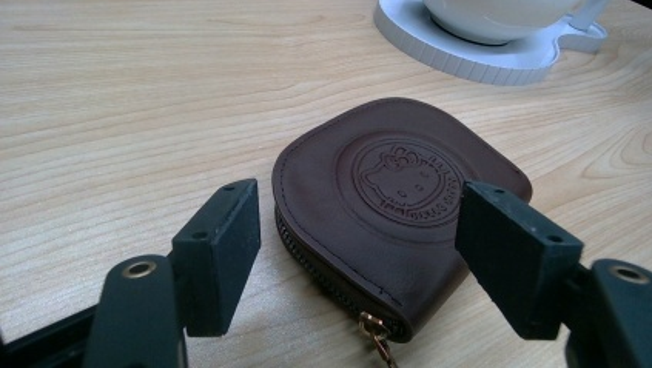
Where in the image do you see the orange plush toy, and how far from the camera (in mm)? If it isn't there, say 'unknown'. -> unknown
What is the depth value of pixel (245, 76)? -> About 215 mm
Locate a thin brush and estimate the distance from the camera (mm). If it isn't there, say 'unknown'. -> unknown
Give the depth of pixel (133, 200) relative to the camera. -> About 143 mm
